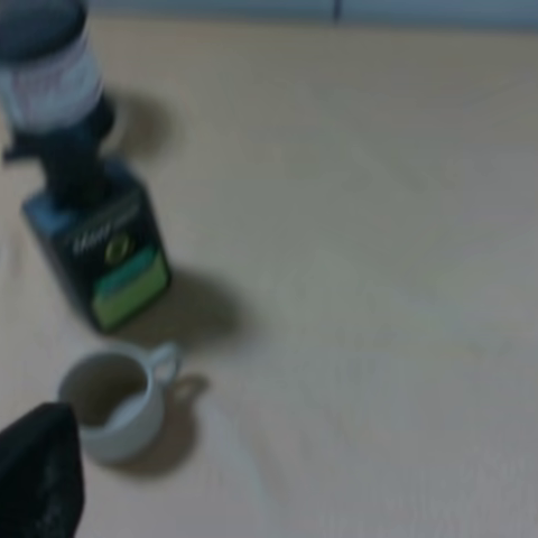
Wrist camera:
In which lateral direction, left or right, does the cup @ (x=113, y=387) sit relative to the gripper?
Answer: left
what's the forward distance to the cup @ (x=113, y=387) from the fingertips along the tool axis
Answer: roughly 0.263 meters
